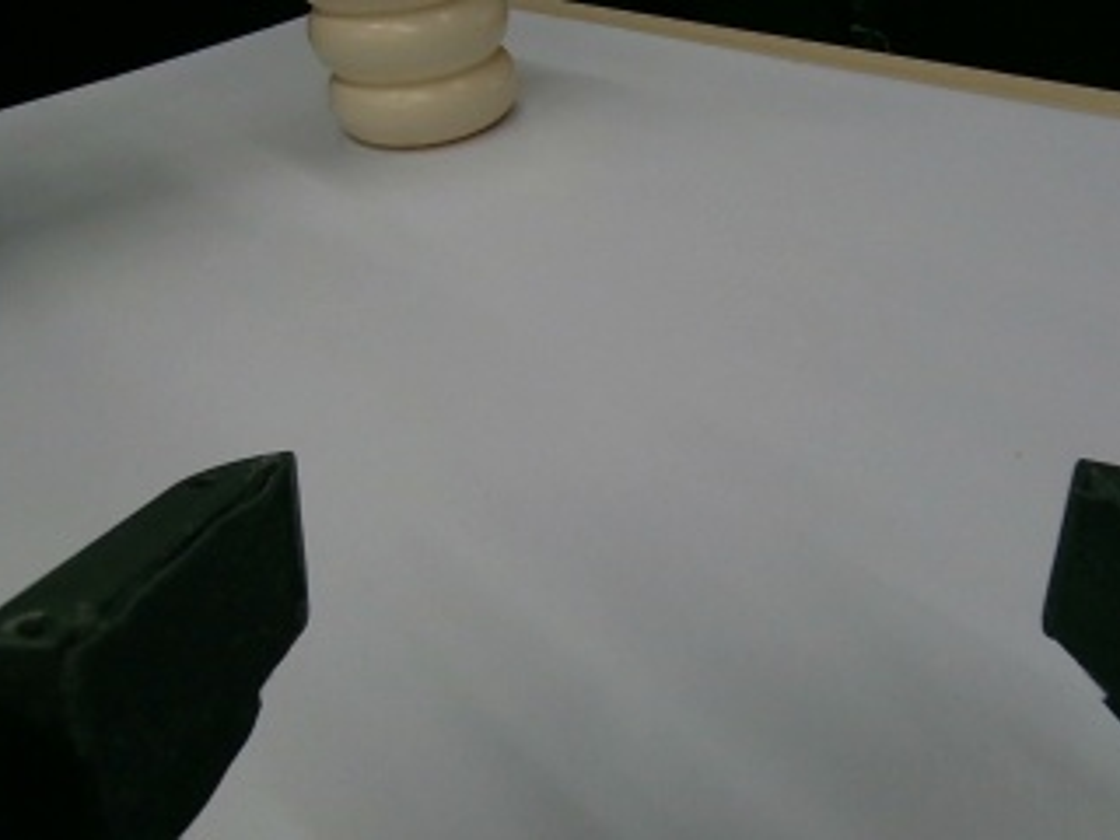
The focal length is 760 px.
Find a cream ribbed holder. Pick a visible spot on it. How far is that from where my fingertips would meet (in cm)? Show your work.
Where the fingertips would meet: at (657, 464), depth ≈ 11.2 cm
Cream ribbed holder: at (414, 57), depth ≈ 36.6 cm
Ahead = object depth - fingertip depth = 36.6 - 11.2 = 25.4 cm
Right of the fingertips ≈ -9.7 cm
Down from the fingertips ≈ -18.1 cm
Total distance = √(ahead² + right² + down²) = √(25.4² + (-9.7)² + (-18.1)²) = 32.7 cm
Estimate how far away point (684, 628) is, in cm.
17.9
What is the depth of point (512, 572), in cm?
19.5
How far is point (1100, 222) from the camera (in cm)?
29.1
